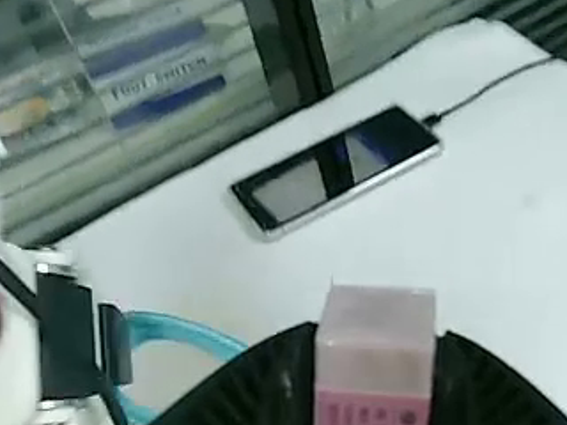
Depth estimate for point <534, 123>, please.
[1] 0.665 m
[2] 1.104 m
[1] 0.665 m
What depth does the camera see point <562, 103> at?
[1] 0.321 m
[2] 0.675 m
[2] 0.675 m
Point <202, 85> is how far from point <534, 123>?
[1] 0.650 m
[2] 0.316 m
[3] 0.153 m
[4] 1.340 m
[2] 0.316 m
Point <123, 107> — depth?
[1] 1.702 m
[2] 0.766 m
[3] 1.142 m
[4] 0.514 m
[2] 0.766 m
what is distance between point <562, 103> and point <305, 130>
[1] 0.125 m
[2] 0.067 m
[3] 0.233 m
[3] 0.233 m
